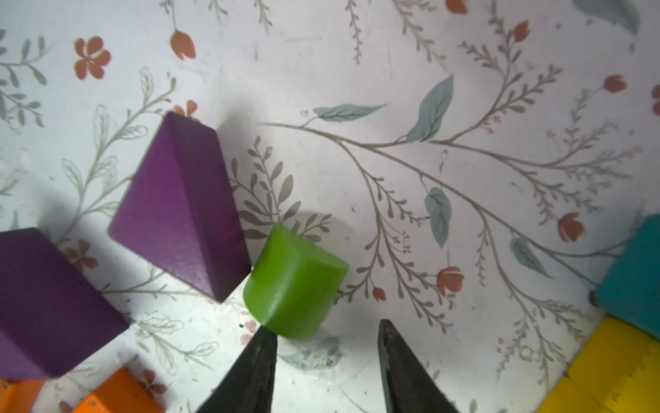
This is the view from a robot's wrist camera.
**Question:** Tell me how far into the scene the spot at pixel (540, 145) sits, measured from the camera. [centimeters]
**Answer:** 9.4 centimeters

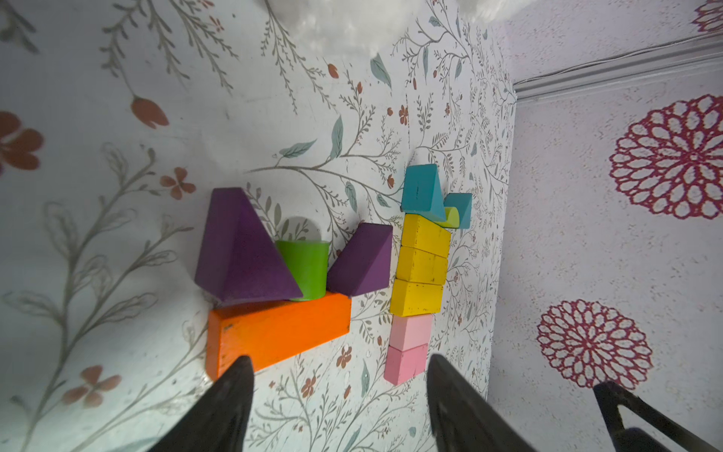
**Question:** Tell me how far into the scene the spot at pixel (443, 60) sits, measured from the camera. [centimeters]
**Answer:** 26.5 centimeters

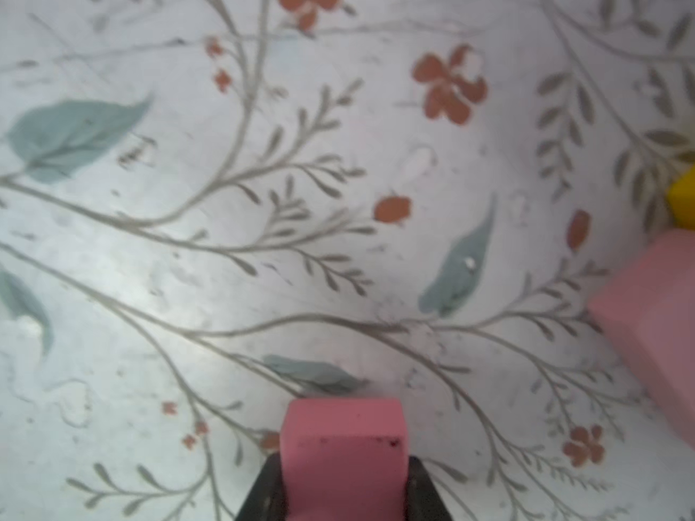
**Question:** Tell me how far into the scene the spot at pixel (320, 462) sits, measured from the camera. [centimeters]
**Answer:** 7.5 centimeters

